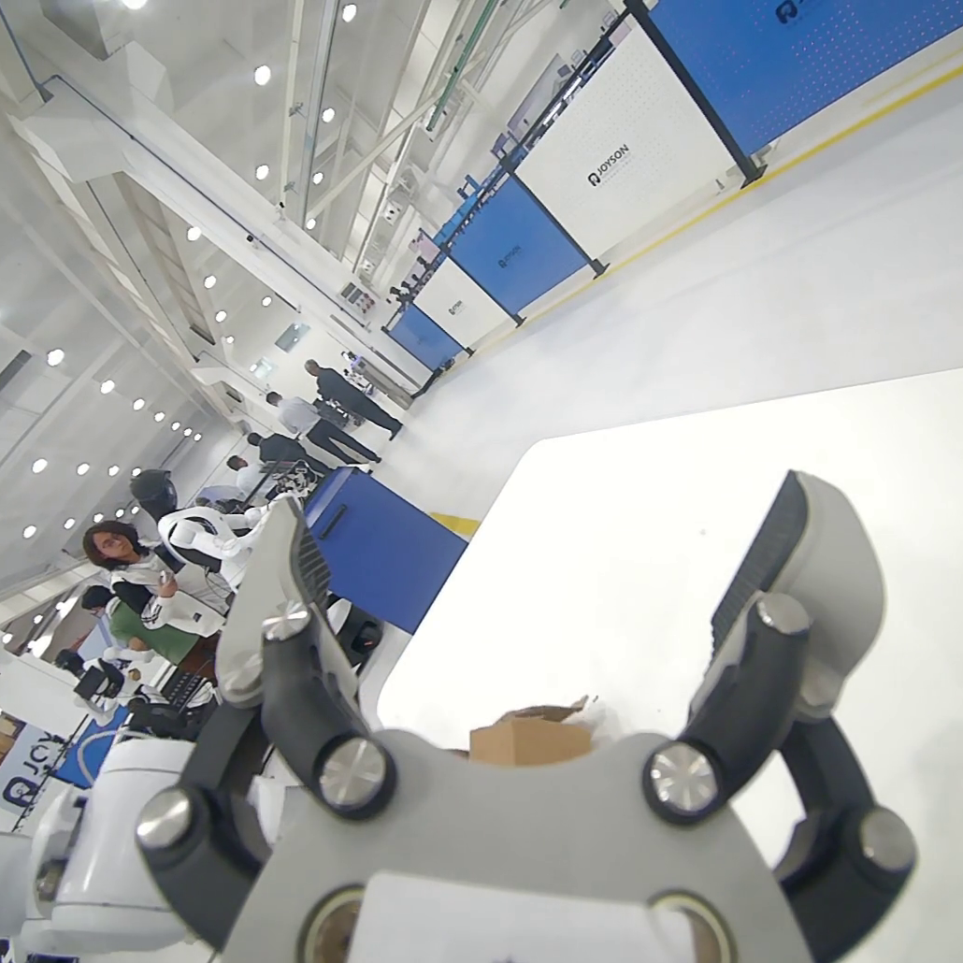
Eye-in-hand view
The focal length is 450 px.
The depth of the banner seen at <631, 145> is 2.987 m.
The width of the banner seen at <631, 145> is 1.304 m.
